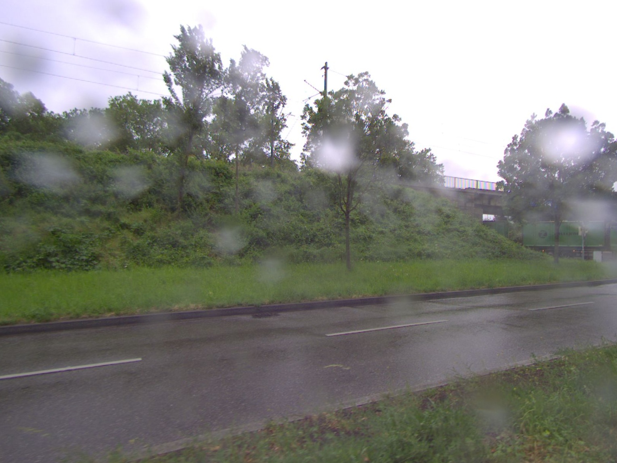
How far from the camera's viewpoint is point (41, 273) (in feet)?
35.1

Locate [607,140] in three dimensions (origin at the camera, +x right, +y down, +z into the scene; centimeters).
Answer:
(1661, -487, 2169)

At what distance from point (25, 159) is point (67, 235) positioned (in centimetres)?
754

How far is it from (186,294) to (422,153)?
74703mm

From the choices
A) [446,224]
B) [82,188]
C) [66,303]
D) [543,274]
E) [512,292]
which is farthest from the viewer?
[446,224]

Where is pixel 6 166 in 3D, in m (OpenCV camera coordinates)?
(-12.83, -2.64, 17.32)

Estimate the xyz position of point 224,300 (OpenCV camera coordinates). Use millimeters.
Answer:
(-1994, 1565, 9536)

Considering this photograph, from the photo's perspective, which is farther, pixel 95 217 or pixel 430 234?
pixel 430 234

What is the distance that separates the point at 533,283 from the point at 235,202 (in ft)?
46.3

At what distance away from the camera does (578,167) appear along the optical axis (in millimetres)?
21540

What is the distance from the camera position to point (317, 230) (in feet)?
68.8

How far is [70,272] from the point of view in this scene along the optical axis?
11807 millimetres

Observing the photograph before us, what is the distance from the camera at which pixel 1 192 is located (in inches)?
642

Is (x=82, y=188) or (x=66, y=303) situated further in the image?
(x=82, y=188)

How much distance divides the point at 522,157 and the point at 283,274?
18779mm

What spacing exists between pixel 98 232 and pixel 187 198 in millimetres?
4851

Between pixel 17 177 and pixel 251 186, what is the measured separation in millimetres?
10927

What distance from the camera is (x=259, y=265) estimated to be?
15.3 m

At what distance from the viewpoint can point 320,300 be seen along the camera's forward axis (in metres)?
10.5

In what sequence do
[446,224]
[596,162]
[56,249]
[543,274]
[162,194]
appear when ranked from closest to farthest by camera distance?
[56,249], [543,274], [162,194], [596,162], [446,224]

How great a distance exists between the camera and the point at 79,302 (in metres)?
8.33

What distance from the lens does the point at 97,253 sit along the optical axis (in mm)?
14142
